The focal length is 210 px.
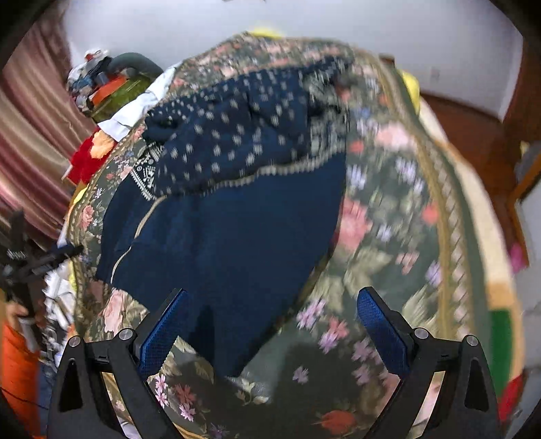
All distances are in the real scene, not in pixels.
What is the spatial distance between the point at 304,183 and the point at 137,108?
748mm

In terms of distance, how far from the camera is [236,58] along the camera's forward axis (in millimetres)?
552

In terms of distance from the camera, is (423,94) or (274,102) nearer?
(274,102)

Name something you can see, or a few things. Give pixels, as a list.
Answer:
- curtain (27, 142)

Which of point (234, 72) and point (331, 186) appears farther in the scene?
point (234, 72)

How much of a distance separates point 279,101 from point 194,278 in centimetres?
25.8

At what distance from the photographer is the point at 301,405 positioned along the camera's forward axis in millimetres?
107

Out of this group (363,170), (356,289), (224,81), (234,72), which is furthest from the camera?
(234,72)

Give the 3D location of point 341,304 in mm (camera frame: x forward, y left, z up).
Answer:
(148, -55, -65)

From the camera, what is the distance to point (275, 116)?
0.853ft

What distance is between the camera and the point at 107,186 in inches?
14.55

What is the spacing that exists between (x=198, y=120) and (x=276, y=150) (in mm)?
117

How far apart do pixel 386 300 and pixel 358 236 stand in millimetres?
66

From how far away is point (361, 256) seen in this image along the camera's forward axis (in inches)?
6.67

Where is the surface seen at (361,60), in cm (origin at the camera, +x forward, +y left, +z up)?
(39.0, -23.1, 41.7)

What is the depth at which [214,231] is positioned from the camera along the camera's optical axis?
20.0 centimetres

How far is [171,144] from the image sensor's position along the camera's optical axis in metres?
0.258

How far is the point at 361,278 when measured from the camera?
0.157 meters
